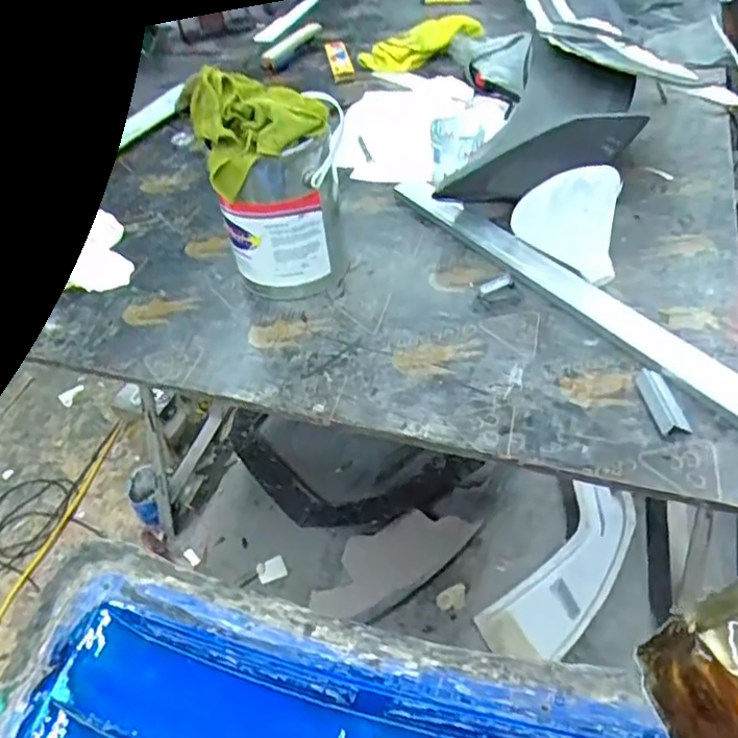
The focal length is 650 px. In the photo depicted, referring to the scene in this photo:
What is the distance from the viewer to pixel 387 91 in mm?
1482

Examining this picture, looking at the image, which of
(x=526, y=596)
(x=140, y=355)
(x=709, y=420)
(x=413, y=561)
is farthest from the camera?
(x=413, y=561)

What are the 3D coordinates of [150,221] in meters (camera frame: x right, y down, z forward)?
(-0.376, -0.254, 1.111)

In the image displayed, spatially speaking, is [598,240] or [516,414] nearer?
[516,414]

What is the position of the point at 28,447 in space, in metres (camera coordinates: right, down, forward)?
(-1.022, 0.236, 1.937)

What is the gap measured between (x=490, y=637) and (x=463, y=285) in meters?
0.876

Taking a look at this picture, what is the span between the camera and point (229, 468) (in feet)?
5.816

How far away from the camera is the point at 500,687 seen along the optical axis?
571 mm

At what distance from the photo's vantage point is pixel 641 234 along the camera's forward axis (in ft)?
2.988

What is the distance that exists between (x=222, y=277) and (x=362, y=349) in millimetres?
279

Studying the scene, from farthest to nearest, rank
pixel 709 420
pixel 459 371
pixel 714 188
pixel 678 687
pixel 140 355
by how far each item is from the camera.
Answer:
pixel 714 188 → pixel 140 355 → pixel 459 371 → pixel 709 420 → pixel 678 687

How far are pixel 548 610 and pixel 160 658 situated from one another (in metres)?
1.010

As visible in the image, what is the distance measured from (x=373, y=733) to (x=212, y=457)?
1392 millimetres

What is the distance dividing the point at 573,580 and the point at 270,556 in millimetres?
710

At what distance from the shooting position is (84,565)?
0.687 m

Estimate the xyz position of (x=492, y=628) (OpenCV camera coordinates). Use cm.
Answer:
(26.9, 56.4, 140.6)

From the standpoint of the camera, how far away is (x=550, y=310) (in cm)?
82.7

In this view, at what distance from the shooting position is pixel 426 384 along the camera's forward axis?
763mm

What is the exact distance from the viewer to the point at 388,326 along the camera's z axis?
0.860m

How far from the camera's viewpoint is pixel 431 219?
1.024m

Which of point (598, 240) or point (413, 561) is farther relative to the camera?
point (413, 561)

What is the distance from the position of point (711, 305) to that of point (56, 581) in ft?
2.726
